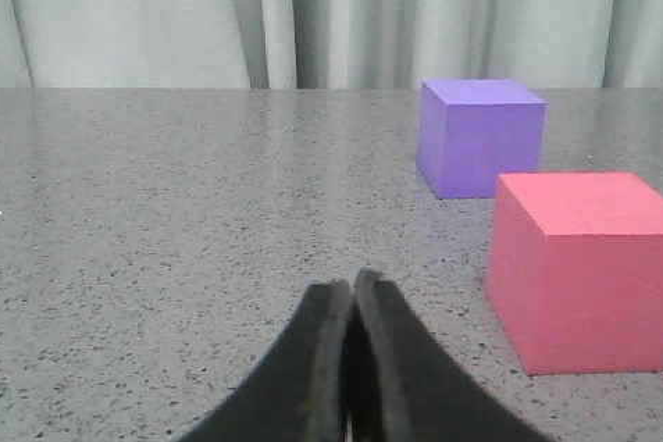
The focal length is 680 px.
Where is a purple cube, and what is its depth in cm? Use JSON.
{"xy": [480, 135], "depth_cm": 40.0}
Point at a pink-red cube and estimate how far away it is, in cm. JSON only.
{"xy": [596, 260], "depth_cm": 24.3}
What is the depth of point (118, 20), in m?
0.624
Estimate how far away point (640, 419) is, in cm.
23.8
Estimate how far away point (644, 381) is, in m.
0.257
